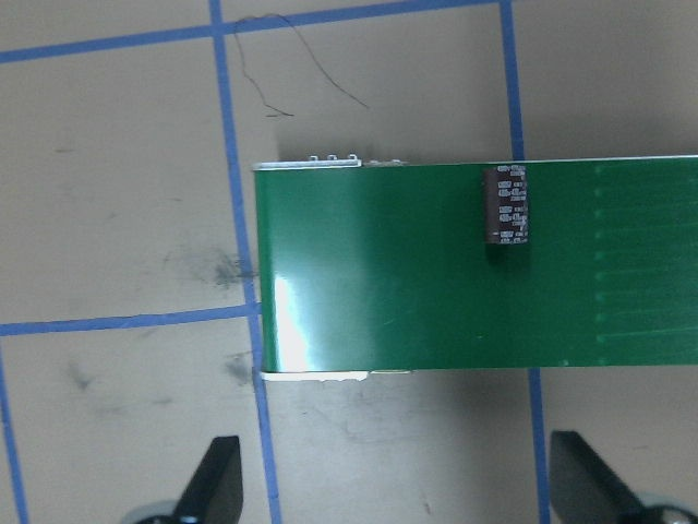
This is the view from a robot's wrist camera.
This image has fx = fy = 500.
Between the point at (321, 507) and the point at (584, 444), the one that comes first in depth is the point at (584, 444).
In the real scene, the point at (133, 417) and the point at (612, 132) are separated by 48.7cm, point to point.
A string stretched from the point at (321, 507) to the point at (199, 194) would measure 30.0cm.
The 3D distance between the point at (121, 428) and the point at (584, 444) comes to 43.7cm.
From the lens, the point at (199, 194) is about 44.0cm away.
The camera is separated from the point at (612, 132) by 42.1cm.
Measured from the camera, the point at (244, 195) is 43.8cm away.
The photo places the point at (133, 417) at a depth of 45.8cm.
